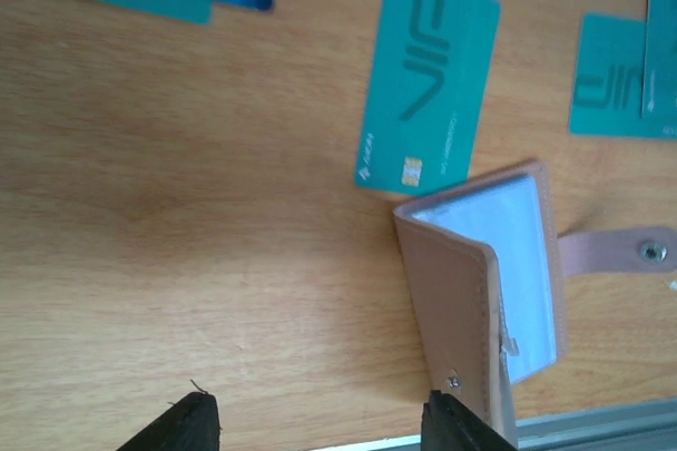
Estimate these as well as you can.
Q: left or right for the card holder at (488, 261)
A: Right.
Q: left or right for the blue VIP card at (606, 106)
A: Right.
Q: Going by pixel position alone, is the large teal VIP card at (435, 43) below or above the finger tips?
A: Above.
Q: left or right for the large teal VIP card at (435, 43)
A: Right.
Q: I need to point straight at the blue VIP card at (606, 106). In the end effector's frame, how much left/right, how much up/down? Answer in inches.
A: Right: 5.4 in, up: 1.9 in.
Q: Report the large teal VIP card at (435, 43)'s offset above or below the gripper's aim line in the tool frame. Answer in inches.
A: Up: 3.0 in.
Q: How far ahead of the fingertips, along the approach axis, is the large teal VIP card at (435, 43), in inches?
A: 5.0 in.
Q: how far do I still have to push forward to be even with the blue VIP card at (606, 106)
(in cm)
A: 15.3 cm.
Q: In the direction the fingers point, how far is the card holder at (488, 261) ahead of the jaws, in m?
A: 0.039 m.
